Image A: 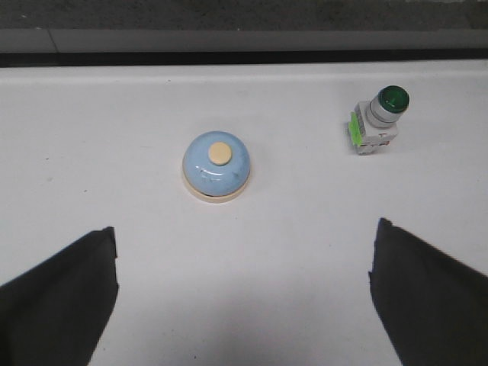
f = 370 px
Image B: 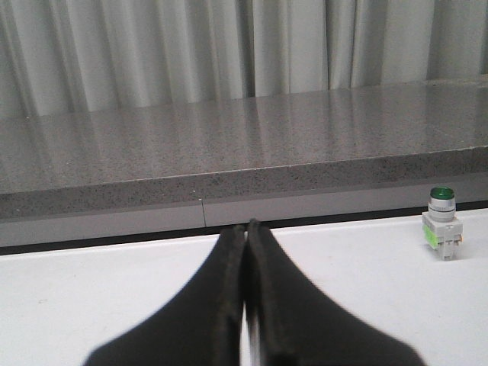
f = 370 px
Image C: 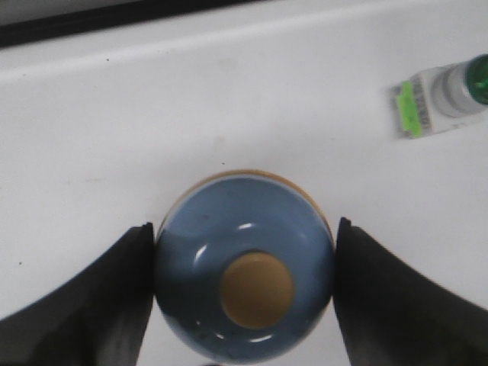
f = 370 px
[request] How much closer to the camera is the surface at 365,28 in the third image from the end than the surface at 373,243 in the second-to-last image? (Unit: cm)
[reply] 13.2
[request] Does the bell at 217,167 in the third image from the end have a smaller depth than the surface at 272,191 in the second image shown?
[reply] yes
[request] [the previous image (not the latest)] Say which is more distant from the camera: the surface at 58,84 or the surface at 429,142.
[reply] surface at 58,84
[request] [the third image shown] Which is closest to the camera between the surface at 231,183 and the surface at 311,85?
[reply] surface at 231,183
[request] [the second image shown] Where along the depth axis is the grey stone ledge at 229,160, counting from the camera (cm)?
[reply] 53.9
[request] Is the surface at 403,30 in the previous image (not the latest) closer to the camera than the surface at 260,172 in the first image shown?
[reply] no
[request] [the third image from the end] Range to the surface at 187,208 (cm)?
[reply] 31.7
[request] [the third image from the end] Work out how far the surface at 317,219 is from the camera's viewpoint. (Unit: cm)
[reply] 33.2
